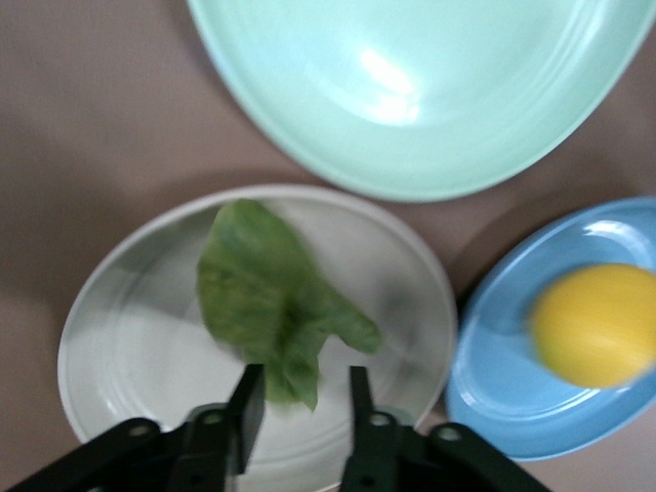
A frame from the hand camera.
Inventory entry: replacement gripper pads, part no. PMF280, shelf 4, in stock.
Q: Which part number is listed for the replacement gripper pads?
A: The part number listed is PMF280.
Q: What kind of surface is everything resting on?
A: Everything rests on a plain brownish surface.
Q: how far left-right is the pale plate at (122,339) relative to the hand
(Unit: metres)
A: In the left-right direction, the pale plate at (122,339) is displaced from the claw by 0.087 m to the left.
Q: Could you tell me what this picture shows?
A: A black two-fingered gripper reaches toward a green leafy item on a white plate, with an empty mint-coloured plate and a blue plate holding a yellow, lemon-like object nearby.
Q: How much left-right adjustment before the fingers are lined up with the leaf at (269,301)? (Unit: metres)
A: The lateral offset of the leaf at (269,301) from the gripper fingertips is 0.018 m to the left.
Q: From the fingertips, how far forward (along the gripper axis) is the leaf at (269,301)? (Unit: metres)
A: Along the gripper's pointing direction, the leaf at (269,301) lies ahead of the fingertips by 0.020 m.
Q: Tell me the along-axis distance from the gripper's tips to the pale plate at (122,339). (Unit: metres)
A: The fingertips would draw even with the pale plate at (122,339) after a forward move of 0.022 m.
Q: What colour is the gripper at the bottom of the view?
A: The gripper is black.
